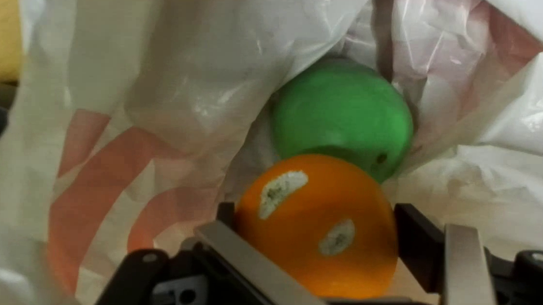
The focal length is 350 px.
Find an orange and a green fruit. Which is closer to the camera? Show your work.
Orange: pixel (313, 224), depth ≈ 13.7 cm
Green fruit: pixel (340, 114), depth ≈ 18.3 cm
Depths: 13.7 < 18.3
Closer: orange
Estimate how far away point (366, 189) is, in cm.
14.6
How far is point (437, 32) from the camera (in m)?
0.216
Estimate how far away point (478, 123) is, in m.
0.199
